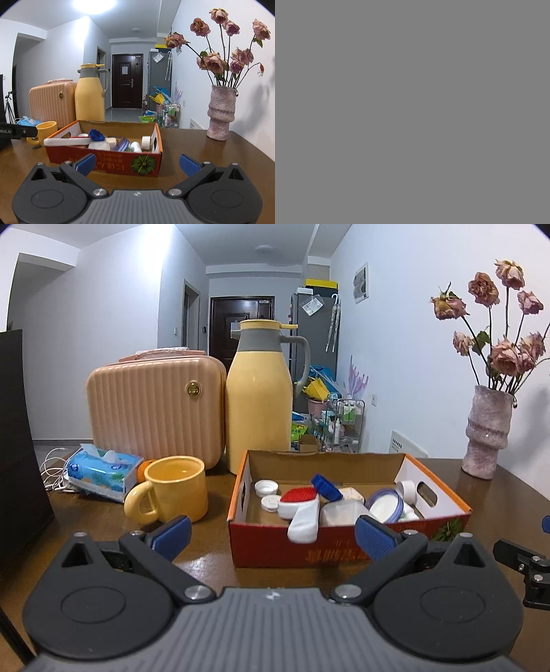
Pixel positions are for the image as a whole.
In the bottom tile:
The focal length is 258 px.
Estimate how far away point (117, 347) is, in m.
2.276
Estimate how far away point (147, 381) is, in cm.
43.9
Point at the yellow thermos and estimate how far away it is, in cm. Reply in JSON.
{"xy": [260, 400], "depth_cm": 47.4}
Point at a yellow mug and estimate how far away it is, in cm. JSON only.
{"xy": [173, 490], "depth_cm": 33.8}
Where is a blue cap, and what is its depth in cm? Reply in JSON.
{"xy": [326, 488], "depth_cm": 36.0}
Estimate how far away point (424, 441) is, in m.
1.182
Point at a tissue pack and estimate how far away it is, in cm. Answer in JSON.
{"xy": [103, 471], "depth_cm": 37.9}
